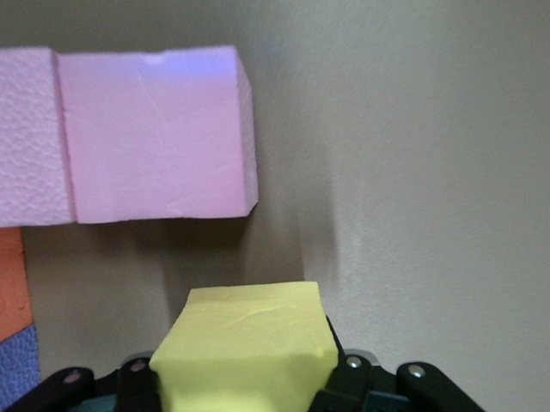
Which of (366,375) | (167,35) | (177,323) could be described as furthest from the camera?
(167,35)

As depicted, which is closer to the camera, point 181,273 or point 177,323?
point 177,323

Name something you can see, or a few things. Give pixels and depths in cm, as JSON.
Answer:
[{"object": "pink blocks", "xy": [155, 133], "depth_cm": 11.7}, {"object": "yellow block", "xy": [245, 352], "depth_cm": 10.9}]

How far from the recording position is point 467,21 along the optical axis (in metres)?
0.172

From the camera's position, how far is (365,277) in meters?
0.184

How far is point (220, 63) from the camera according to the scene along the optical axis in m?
0.115

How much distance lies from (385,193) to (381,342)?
0.085 m

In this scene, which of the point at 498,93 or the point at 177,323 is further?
the point at 498,93

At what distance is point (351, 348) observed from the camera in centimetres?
18.8

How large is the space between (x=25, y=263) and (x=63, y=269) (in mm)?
22

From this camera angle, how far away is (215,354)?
0.355 feet

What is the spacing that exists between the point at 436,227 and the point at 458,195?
2.1cm

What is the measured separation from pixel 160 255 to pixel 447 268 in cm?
15.9

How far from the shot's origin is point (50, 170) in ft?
0.375

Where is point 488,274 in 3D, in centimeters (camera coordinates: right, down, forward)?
(11.9, 3.8, 18.5)

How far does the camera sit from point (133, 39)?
0.563 ft

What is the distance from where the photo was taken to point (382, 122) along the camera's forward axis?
0.176 m

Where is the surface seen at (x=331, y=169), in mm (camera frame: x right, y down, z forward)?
(29, -20, 178)
